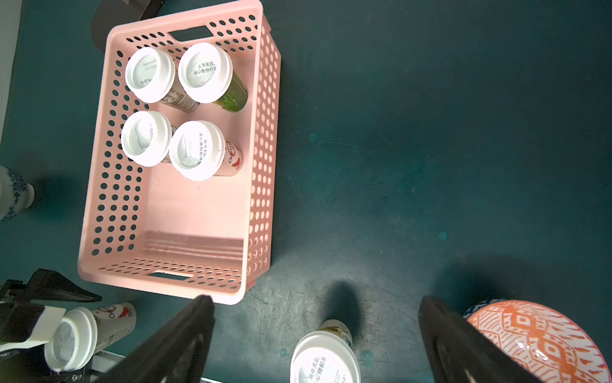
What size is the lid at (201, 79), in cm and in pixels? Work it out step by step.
Real size ≈ 7.2 cm
Edges: (193, 99), (215, 46)
Size in the image = sqrt((215 - 193)^2 + (99 - 46)^2) = 57 px
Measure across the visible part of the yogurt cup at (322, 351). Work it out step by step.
Real size ≈ 5.9 cm
Edges: (294, 351), (352, 351)
Size in the image = 352 - 294 = 58 px
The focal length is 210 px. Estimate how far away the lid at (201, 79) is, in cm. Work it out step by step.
Distance from the camera = focal length * real size / size in the image = 210 * 7.2 / 57 = 26.5 cm
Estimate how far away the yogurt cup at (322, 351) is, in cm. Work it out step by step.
Distance from the camera = focal length * real size / size in the image = 210 * 5.9 / 58 = 21.4 cm
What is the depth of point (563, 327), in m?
0.18
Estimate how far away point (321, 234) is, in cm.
29.9
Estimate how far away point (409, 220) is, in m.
0.28
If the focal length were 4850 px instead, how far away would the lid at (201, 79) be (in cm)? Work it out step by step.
Distance from the camera = focal length * real size / size in the image = 4850 * 7.2 / 57 = 612.6 cm
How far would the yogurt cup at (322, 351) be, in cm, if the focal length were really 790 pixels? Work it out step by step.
Distance from the camera = focal length * real size / size in the image = 790 * 5.9 / 58 = 80.4 cm
